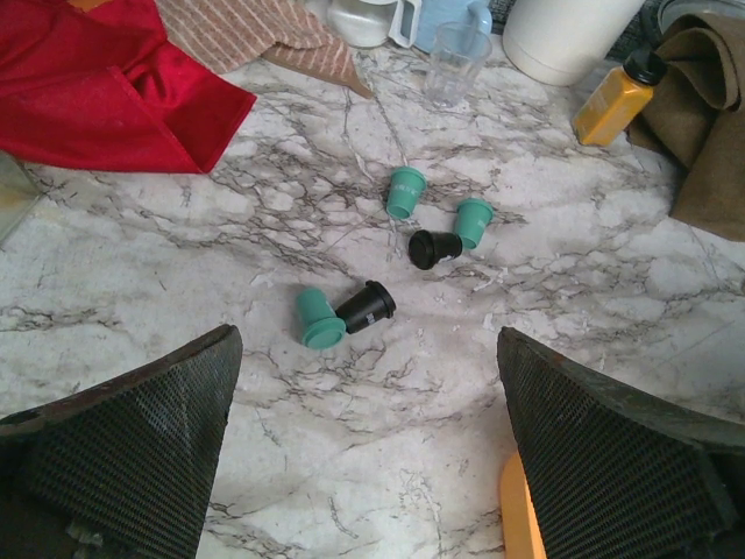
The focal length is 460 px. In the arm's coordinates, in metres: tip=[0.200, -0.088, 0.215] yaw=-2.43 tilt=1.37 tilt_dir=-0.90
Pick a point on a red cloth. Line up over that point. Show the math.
Red cloth: pixel (99, 93)
Going straight down, the gripper lands at: (303, 438)
Error right in the picture: about -0.190 m
Error up in the picture: about 0.256 m
Picture right, in the arm's axes = (cos(yaw), sin(yaw)) = (cos(-2.43), sin(-2.43)) = (-0.757, -0.653)
Picture up, in the arm's axes = (-sin(yaw), cos(yaw)) = (0.653, -0.757)
Move = error right * picture right + error up * picture up = -0.190 * (-0.757, -0.653) + 0.256 * (0.653, -0.757) = (0.311, -0.070) m
Target = tip + move = (0.200, -0.088) + (0.311, -0.070) = (0.511, -0.158) m
Distance to move = sqrt(0.311^2 + (-0.070)^2) = 0.319 m
Lined up before moving (within 0.02 m)? 0.319 >= 0.02, so no
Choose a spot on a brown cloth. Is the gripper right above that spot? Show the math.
Brown cloth: pixel (226, 34)
Going straight down, the gripper lands at: (303, 438)
Error right in the picture: about -0.110 m
Error up in the picture: about 0.393 m
Picture right, in the arm's axes = (cos(yaw), sin(yaw)) = (cos(-2.43), sin(-2.43)) = (-0.757, -0.653)
Picture up, in the arm's axes = (-sin(yaw), cos(yaw)) = (0.653, -0.757)
Move = error right * picture right + error up * picture up = -0.110 * (-0.757, -0.653) + 0.393 * (0.653, -0.757) = (0.340, -0.226) m
Target = tip + move = (0.200, -0.088) + (0.340, -0.226) = (0.540, -0.314) m
Distance to move = sqrt(0.340^2 + (-0.226)^2) = 0.408 m
Lined up (within 0.02 m)? 0.408 >= 0.02, so no
